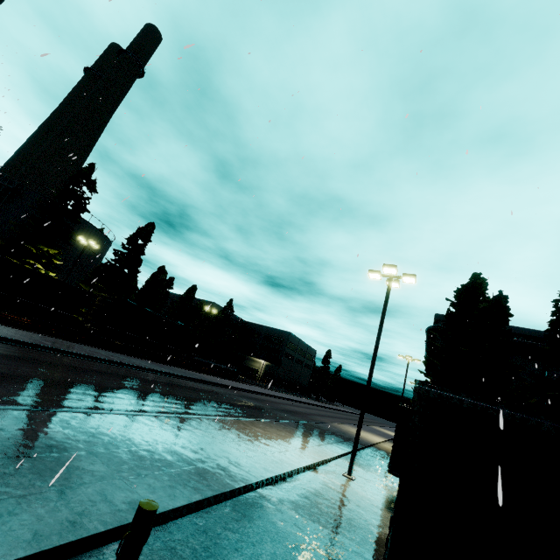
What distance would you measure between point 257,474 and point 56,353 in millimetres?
16104

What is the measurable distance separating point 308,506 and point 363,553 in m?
1.87

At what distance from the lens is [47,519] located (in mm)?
3959

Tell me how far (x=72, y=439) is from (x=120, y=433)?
1.51 m

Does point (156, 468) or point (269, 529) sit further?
point (156, 468)

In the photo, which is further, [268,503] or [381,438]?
[381,438]

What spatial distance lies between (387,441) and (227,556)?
122 feet

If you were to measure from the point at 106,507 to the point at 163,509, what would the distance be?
978mm

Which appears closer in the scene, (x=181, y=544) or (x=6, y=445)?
(x=181, y=544)

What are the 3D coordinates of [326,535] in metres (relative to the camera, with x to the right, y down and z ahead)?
(1.11, 6.05, 6.64)

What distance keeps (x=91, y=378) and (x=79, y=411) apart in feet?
23.5

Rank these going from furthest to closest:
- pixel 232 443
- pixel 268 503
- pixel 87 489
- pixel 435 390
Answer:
pixel 232 443 → pixel 268 503 → pixel 87 489 → pixel 435 390

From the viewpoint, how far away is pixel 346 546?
21.1ft

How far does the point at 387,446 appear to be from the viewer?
29.6 m

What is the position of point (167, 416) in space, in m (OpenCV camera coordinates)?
(-4.50, 5.48, 11.20)

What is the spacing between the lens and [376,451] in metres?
22.9

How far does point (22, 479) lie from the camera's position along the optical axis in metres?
4.58

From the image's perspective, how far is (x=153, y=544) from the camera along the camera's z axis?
446 centimetres

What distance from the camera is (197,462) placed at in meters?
7.75

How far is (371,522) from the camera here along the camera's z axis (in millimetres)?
8273

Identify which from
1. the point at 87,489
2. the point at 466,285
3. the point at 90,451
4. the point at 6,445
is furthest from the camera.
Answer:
the point at 466,285

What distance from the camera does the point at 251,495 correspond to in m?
7.44

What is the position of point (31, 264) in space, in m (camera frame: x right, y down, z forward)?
(-27.28, -1.68, 30.80)
